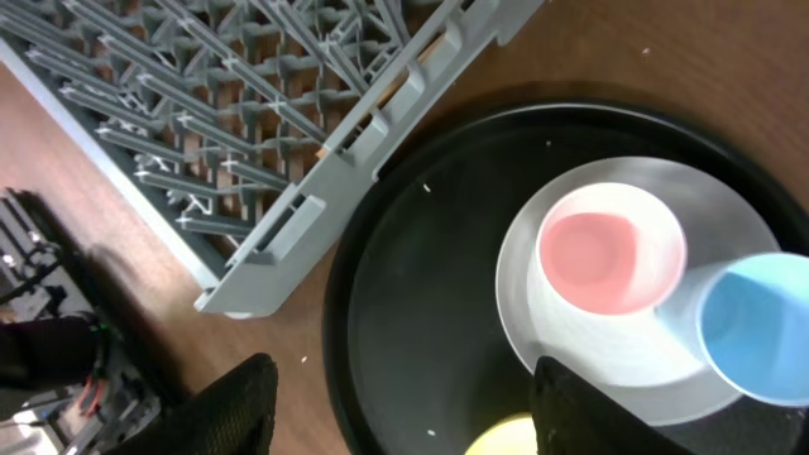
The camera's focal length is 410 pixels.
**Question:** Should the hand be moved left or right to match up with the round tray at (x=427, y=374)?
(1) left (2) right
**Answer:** 2

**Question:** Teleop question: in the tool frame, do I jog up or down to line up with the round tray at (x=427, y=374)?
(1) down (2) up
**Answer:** 1

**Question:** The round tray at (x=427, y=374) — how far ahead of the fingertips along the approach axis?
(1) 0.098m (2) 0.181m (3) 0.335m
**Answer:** 2

